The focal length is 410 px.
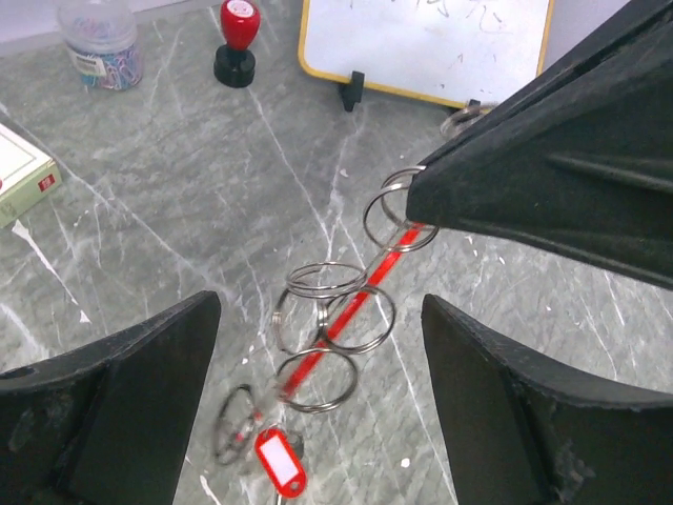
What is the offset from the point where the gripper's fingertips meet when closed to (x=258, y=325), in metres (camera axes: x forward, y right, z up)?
(0.176, -0.062, -0.037)

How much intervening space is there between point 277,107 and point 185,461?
332mm

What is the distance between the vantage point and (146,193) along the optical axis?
0.344 meters

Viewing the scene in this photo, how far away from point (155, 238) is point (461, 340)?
0.951 feet

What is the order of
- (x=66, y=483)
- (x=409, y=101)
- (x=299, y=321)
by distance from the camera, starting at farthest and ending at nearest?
1. (x=409, y=101)
2. (x=299, y=321)
3. (x=66, y=483)

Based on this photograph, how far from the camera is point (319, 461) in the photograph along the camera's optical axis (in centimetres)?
29.6

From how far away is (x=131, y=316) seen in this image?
300 millimetres

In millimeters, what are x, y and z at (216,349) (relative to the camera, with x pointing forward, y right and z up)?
(308, -89, -71)

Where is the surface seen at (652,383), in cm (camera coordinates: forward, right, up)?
(41.9, 32.6, -13.2)

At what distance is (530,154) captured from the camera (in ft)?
0.304

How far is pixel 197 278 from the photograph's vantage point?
327mm

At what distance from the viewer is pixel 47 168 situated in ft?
0.977

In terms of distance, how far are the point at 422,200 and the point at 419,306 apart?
0.280m

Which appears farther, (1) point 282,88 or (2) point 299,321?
(1) point 282,88

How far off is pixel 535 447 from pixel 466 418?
0.035m

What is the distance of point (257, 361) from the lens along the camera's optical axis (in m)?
0.313

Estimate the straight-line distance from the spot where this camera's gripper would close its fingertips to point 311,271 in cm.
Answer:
21.0

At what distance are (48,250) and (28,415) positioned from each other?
29.7 centimetres

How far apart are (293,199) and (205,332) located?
0.263m

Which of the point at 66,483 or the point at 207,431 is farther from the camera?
the point at 207,431

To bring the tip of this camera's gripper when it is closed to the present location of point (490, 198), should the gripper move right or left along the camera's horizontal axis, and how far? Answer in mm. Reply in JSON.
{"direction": "right", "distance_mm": 37}

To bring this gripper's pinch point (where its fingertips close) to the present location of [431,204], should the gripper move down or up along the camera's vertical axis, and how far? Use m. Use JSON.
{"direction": "up", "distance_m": 0.032}

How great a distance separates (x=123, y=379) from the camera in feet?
0.275

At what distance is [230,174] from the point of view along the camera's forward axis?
37.7cm

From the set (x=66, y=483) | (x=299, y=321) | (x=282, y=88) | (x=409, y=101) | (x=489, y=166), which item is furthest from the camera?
(x=409, y=101)

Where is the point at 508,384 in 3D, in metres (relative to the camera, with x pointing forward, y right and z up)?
(0.076, 0.032, -0.024)
